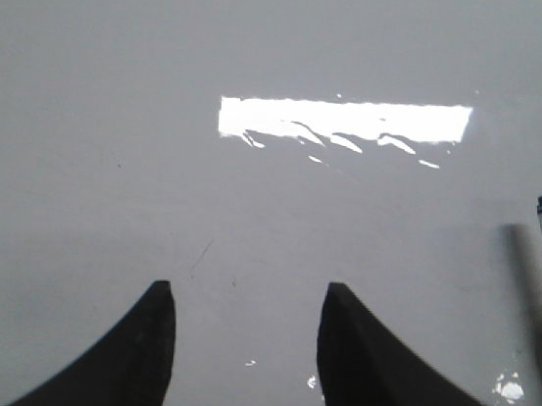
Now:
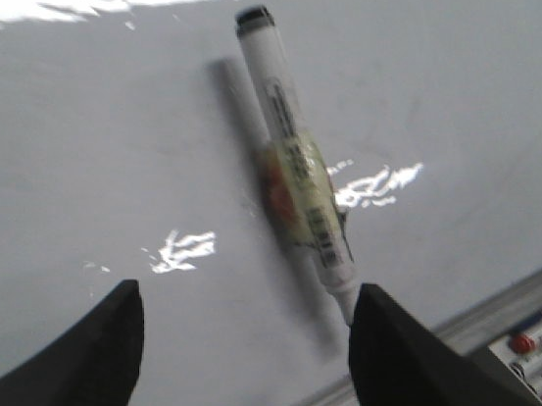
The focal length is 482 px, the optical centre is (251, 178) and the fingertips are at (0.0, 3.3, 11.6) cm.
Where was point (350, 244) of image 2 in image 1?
out of view
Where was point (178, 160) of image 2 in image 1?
[470, 297]
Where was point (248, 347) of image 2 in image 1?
out of view
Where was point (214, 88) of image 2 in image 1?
[505, 247]
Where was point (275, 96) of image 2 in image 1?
out of view
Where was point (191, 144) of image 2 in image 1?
[481, 287]
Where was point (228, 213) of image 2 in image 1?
[505, 354]
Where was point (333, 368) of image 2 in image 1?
out of view
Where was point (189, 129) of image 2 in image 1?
[481, 275]
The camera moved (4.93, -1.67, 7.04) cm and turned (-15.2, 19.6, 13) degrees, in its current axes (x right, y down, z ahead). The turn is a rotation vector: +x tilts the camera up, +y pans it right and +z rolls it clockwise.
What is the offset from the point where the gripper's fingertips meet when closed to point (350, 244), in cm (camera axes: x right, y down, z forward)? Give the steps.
In image 1: out of view, so can't triangulate
Depth by eye ≈ 21.4 cm
Right of the camera = (x - centre x) * depth / focal length = (350 - 251) * 21.4 / 482 = 4.4 cm
Down from the camera = (y - centre y) * depth / focal length = (244 - 178) * 21.4 / 482 = 2.9 cm
From the fingertips = (right, down, depth) - fingertips = (4.4, 2.9, 21.4) - (0.0, 3.3, 11.6) = (4.4, -0.4, 9.8) cm
Between the fingers? no
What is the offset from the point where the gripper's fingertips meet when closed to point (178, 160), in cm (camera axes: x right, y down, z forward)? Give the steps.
In image 1: (470, 297)
Lens distortion: small
Corrected for the turn = (470, 297) rotated by (15.2, -19.6, -13) degrees = (295, 133)
Disparity in x = 295 - 178 = 117 px
Pixels from centre = 295 - 251 = 44 px
Depth = (focal length * move right - pixels from centre * move ahead) / disparity = (482 * 4.93 - 44 * 7.04) / 117 = (2376.26 - 309.76) / 117 = 2066.5 / 117 = 17.7 cm
Right of the camera = (x - centre x) * depth / focal length = (178 - 251) * 17.7 / 482 = -2.7 cm
Down from the camera = (y - centre y) * depth / focal length = (160 - 178) * 17.7 / 482 = -0.7 cm
From the fingertips = (right, down, depth) - fingertips = (-2.7, -0.7, 17.7) - (0.0, 3.3, 11.6) = (-2.7, -4.0, 6.1) cm
Between the fingers? no
